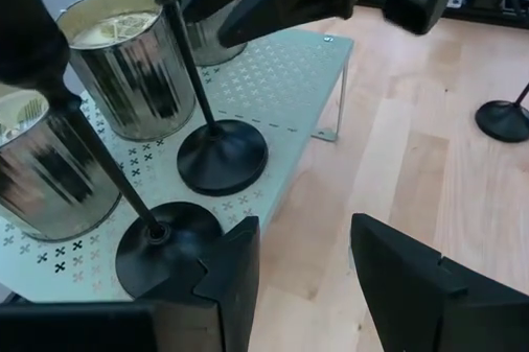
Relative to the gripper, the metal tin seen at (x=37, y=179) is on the left.
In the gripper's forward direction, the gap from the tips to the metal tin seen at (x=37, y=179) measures 7 centimeters.
